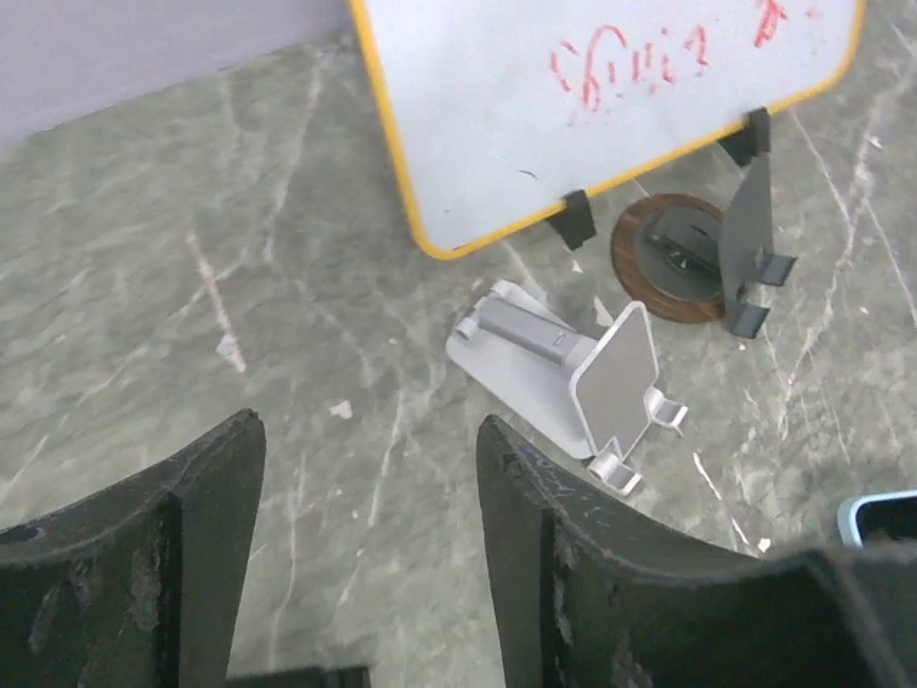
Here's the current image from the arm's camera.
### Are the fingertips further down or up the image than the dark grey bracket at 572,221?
down

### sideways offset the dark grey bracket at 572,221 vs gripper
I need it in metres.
right: 0.115 metres

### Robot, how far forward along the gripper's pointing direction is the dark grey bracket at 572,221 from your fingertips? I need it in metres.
roughly 0.228 metres

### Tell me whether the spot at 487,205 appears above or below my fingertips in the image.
above

